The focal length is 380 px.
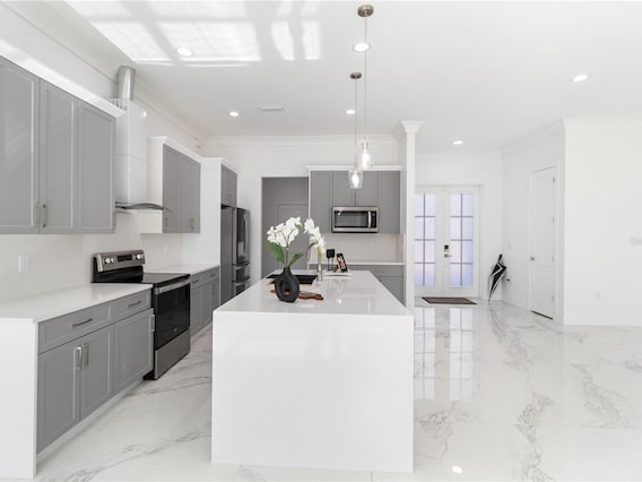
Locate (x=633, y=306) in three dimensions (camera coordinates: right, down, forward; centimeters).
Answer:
(428, 89, 532)

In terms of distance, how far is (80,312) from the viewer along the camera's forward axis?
2245mm

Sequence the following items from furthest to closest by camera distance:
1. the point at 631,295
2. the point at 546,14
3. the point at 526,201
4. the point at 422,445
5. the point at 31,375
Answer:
the point at 526,201 → the point at 631,295 → the point at 546,14 → the point at 422,445 → the point at 31,375

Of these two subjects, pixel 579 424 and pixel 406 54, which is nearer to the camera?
pixel 579 424

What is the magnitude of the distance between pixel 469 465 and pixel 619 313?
462 cm

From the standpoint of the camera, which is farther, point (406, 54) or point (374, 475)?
point (406, 54)

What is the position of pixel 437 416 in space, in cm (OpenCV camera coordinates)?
(81, 122, 265)

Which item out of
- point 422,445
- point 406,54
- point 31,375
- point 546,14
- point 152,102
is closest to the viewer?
point 31,375

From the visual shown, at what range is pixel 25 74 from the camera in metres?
2.07

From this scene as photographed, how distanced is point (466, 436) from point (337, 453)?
916 millimetres

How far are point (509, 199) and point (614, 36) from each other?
404 centimetres

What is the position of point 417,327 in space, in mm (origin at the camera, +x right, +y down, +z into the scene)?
(1283, 1153, 5070)

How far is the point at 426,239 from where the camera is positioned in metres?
7.32

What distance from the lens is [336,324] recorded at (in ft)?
6.66

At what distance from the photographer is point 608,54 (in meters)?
3.35

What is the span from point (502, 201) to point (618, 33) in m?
4.31

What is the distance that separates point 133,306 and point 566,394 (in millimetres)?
3470

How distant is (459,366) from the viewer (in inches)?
143

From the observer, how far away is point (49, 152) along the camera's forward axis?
2280mm

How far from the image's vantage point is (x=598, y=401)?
9.69 ft

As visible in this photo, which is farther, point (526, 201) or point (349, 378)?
point (526, 201)

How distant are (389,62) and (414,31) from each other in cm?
54

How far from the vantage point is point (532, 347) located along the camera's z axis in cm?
427
